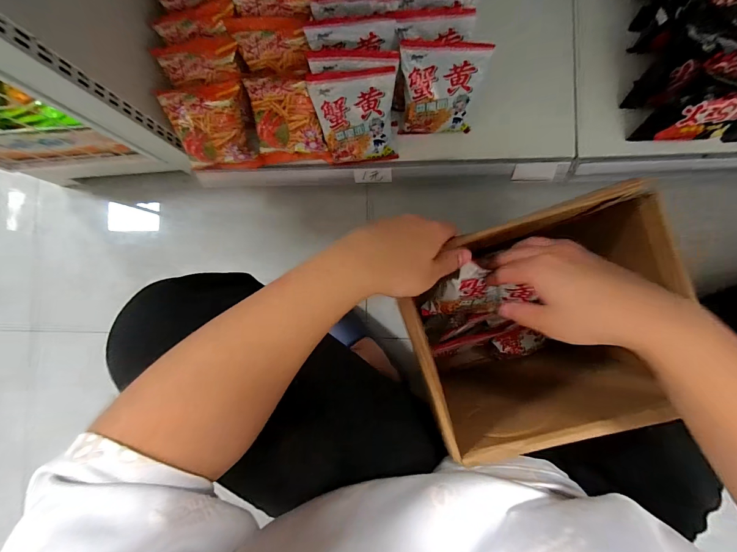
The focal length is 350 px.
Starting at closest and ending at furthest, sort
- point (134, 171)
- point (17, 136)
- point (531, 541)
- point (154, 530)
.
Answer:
point (154, 530) → point (531, 541) → point (17, 136) → point (134, 171)

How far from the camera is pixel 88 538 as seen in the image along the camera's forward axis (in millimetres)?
200

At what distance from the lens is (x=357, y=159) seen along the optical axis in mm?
616

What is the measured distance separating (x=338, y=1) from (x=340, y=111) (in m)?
0.150

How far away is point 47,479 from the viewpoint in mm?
228

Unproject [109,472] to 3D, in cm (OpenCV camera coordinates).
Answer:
(-16.6, 12.6, 22.3)

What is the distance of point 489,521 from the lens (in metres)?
0.295

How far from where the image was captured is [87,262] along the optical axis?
75.7 cm

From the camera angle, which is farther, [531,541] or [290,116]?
[290,116]

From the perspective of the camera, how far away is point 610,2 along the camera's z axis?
22.85 inches

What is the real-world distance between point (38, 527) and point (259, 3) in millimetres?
645

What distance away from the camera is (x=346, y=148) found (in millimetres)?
592

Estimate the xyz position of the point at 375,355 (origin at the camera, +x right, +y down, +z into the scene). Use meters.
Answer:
(0.013, 0.144, 0.631)

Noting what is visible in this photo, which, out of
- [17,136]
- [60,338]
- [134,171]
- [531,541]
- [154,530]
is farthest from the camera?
[60,338]

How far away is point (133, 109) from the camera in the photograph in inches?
21.00

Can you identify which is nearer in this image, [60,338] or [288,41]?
[288,41]

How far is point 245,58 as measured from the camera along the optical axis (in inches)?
21.52

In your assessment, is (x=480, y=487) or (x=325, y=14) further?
(x=325, y=14)

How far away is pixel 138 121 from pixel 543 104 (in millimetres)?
682

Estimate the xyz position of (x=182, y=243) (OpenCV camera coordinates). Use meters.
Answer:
(-0.390, -0.067, 0.727)

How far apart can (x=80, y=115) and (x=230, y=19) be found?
0.871 feet

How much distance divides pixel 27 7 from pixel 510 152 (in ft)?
2.377

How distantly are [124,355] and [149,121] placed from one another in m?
0.433
